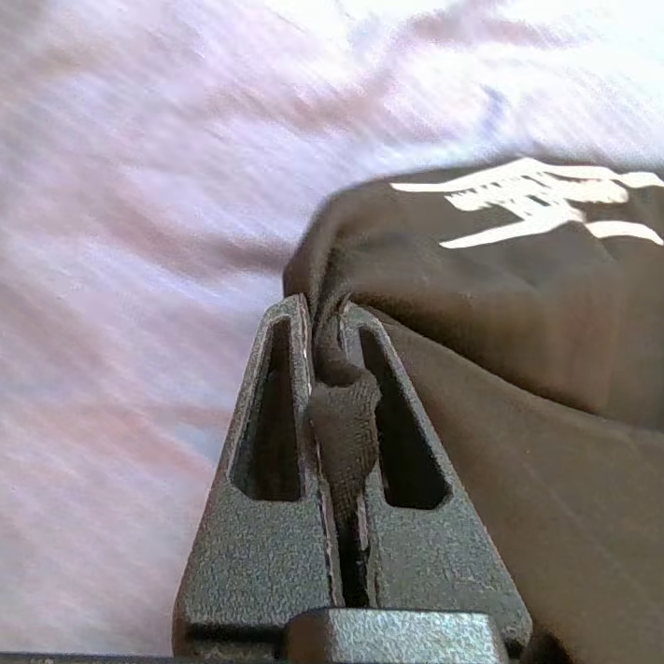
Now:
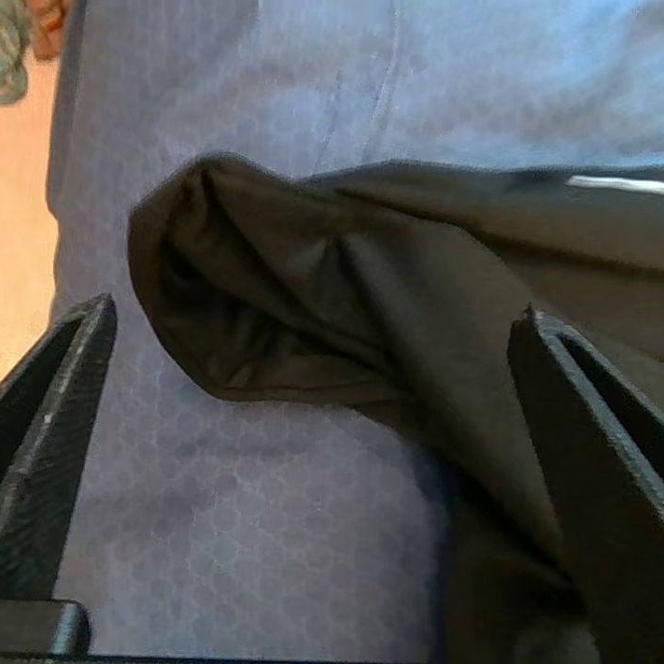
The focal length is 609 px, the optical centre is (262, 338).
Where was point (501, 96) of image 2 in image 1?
[269, 90]
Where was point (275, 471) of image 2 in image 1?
[26, 404]
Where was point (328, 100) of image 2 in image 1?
[106, 87]
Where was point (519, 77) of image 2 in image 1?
[288, 74]
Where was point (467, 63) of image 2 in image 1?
[240, 60]
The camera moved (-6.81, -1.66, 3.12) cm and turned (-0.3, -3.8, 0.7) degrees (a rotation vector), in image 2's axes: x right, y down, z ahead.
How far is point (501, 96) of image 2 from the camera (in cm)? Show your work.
Same point in image 1: (269, 90)
Lens distortion: small
Corrected for the turn = (269, 90) rotated by (0.3, 3.8, -0.7) degrees = (306, 85)
Parallax in x = 306 - 501 = -195 px
Pixels from centre = 306 - 262 = 44 px
Depth = (focal length · move right - pixels from centre · move ahead) / parallax = (609 · (-6.81) - 44 · 3.12) / (-195) = (-4147.29 - 137.28) / (-195) = -4284.57 / (-195) = 22.0 cm
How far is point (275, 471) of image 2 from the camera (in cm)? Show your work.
Same point in image 1: (26, 404)
Lens distortion: small
Corrected for the turn = (26, 404) rotated by (0.3, 3.8, -0.7) degrees = (72, 402)
Parallax in x = 72 - 275 = -203 px
Pixels from centre = 72 - 262 = -190 px
Depth = (focal length · move right - pixels from centre · move ahead) / parallax = (609 · (-6.81) - (-190) · 3.12) / (-203) = (-4147.29 - (-592.8)) / (-203) = -3554.49 / (-203) = 17.5 cm
